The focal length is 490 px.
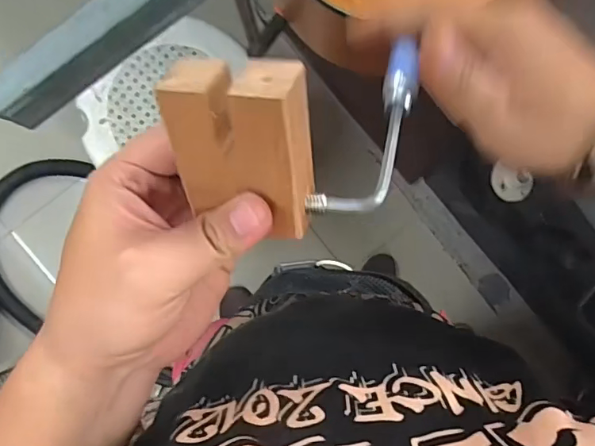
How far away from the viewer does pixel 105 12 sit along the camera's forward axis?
1.263 ft

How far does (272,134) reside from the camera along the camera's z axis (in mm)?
183

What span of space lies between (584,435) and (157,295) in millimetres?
180

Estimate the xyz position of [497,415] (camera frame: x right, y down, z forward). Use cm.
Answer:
(9.7, 9.3, 22.1)

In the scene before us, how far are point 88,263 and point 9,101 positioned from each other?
241 mm

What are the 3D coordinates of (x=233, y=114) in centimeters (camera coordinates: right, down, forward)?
(-2.2, -3.7, 18.3)

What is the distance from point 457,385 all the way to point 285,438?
99 mm

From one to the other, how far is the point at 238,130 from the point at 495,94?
12.8cm

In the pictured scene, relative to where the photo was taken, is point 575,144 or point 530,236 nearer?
point 575,144

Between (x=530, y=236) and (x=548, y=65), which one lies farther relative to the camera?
(x=530, y=236)

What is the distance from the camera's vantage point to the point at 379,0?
0.439m

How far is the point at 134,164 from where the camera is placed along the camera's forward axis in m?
0.223

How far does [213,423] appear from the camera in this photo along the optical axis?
0.233 metres

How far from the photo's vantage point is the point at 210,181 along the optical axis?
207 millimetres

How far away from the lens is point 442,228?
127.5cm

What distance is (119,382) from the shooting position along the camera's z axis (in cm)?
23.4

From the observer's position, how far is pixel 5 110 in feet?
1.286

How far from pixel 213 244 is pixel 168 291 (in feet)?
0.086

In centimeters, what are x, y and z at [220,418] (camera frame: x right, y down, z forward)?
(-3.8, 9.8, 23.6)

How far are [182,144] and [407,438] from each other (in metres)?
0.160
